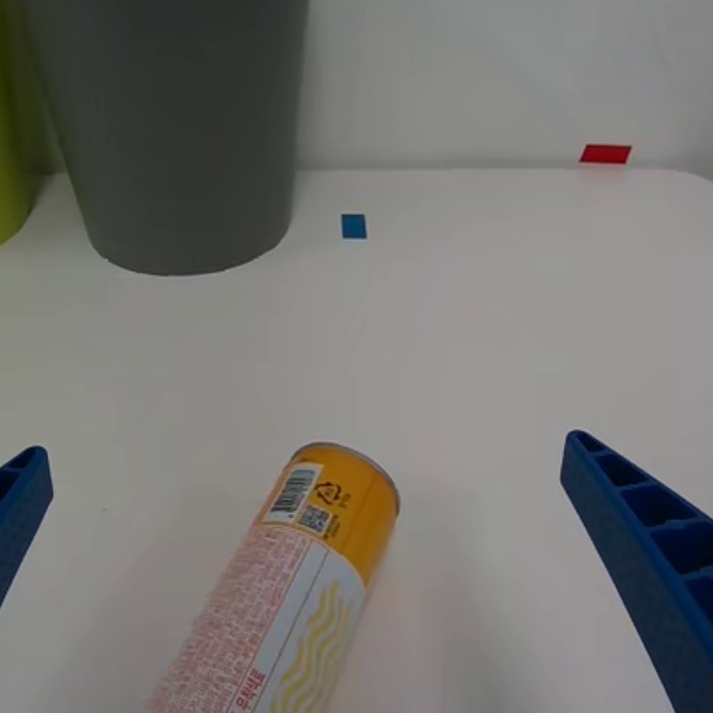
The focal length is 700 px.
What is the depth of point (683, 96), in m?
0.616
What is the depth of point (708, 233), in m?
0.549
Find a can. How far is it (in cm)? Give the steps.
Position in the image: (266, 648)
Endpoints: (199, 617), (339, 673)
Span in the image = √((339 − 199)² + (673 − 617)²) = 151 px
Physical span ≈ 5.2 cm
Depth = focal length × physical span / span in the image = 700 × 5.2 / 151 = 24.1 cm
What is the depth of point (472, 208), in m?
0.579
